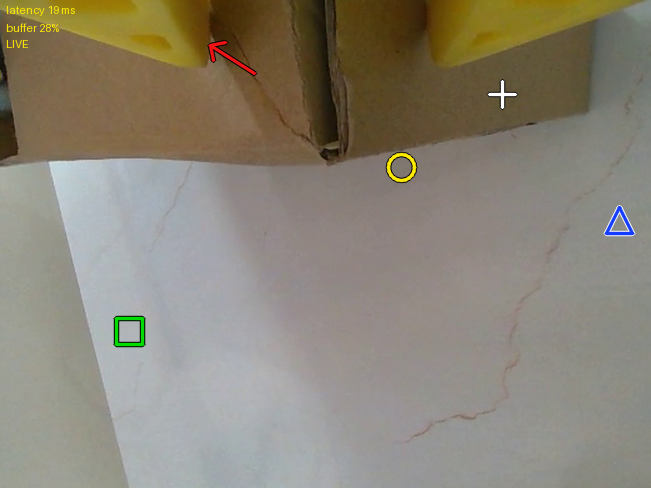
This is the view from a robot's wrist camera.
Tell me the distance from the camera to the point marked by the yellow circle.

~0.247 metres

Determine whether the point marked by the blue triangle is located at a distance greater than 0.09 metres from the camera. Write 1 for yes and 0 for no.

1

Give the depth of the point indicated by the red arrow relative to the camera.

~0.092 metres

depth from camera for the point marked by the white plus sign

~0.123 metres

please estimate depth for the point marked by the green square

~0.486 metres

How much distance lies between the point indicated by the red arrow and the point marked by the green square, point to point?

~0.446 metres

